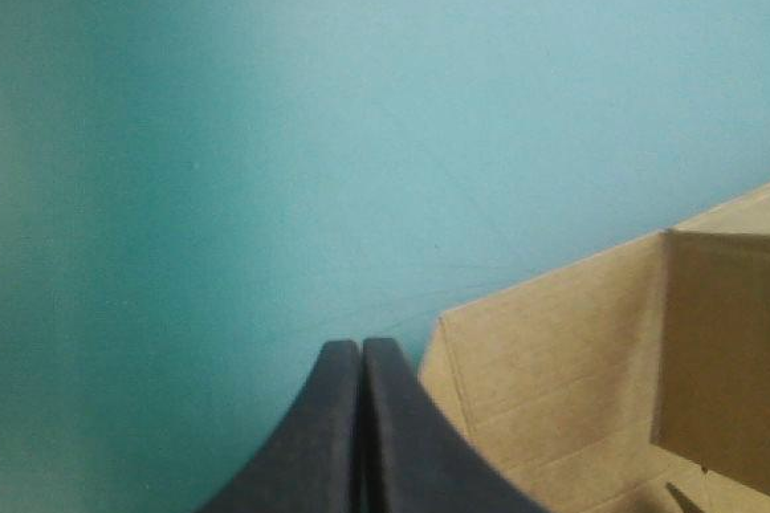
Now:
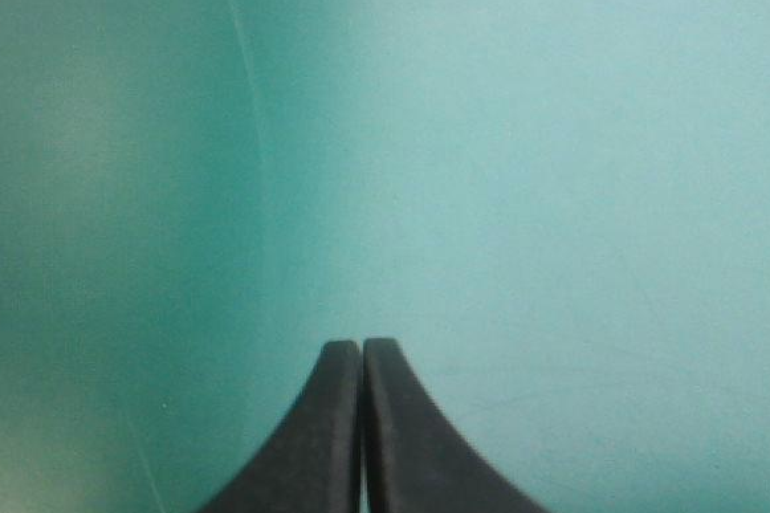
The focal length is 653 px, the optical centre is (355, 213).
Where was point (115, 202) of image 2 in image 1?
out of view
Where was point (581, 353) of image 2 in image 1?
[410, 273]
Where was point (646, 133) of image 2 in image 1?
[445, 25]
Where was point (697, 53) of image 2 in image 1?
out of view
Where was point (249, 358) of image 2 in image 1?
[48, 376]
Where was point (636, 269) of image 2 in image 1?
[455, 172]
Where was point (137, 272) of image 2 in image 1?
out of view
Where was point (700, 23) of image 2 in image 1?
out of view
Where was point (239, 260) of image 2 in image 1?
[16, 273]
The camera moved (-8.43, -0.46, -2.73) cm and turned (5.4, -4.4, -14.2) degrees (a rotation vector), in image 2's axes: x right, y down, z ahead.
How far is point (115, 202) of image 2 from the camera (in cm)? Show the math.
In image 1: out of view, so can't triangulate
Depth ~ 37.0 cm
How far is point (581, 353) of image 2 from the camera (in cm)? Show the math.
In image 1: (410, 273)
Lens distortion: small
Without the rotation = (410, 273) rotated by (-5.4, 4.4, 14.2) degrees = (437, 354)
Parallax in x = 437 - 581 = -144 px
Pixels from centre = 437 - 355 = 82 px
Depth = (focal length * move right - pixels from centre * move ahead) / parallax = (653 * (-8.43) - 82 * (-2.73)) / (-144) = (-5504.79 - (-223.86)) / (-144) = -5280.93 / (-144) = 36.7 cm
